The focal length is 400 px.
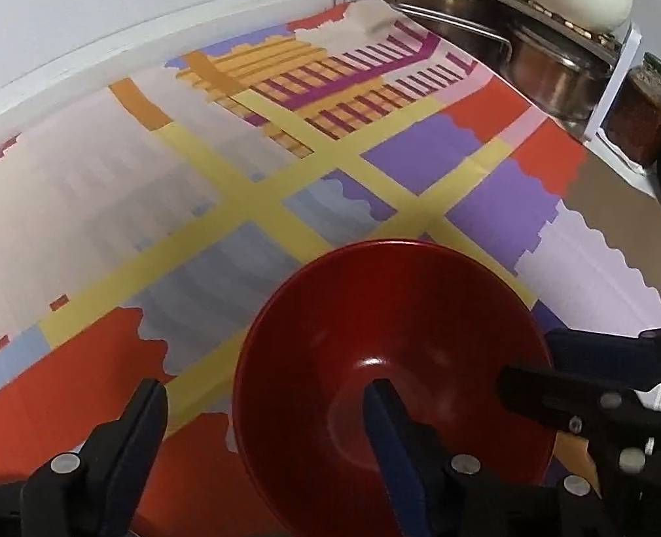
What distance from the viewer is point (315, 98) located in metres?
0.357

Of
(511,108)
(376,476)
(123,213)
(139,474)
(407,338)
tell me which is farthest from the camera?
(511,108)

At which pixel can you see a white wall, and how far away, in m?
(7, 2), 0.198 m

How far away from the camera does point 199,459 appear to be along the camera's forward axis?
0.171m

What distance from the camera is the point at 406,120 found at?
14.02 inches

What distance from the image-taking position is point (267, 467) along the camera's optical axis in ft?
0.390

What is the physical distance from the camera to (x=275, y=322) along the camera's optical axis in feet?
0.455

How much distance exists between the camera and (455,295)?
0.527 ft

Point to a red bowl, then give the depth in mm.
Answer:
(391,355), 181 mm

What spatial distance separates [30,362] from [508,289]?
24.7 centimetres

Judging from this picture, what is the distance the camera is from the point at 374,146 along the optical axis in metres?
0.324

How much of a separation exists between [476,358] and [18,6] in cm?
41.7

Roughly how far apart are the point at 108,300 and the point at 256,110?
8.40 inches

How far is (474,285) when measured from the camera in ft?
0.507

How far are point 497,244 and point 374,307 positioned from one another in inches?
6.22

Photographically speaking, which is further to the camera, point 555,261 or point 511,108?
point 511,108

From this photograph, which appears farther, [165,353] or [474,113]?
[474,113]

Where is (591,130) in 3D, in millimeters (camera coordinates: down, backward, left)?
(-157, -372, -306)

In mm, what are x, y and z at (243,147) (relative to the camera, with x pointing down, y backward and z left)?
(-96, -302, 67)

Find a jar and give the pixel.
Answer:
[652, 107]
